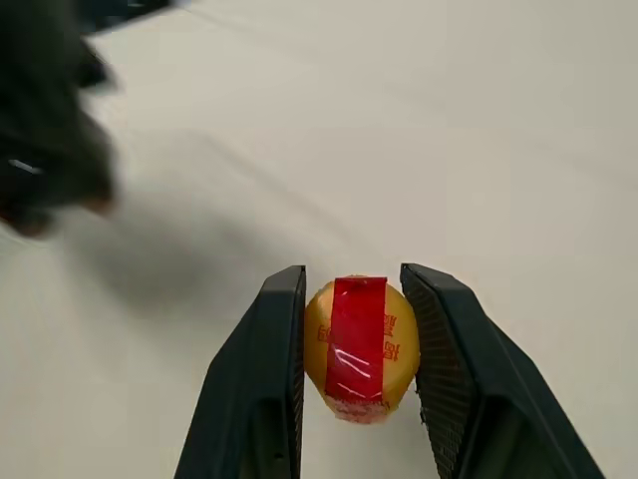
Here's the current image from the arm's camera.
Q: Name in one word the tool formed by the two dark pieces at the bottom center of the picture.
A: Gripper
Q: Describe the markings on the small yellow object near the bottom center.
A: It has a shiny red strip running down its middle, with red lettering on the yellow beside it.
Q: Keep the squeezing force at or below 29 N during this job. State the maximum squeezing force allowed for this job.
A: The maximum squeezing force allowed is 29 N.
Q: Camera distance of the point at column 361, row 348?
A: It's roughly 7.6 cm from the lens.
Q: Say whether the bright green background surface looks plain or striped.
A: It's off-white, not green, and mostly plain.
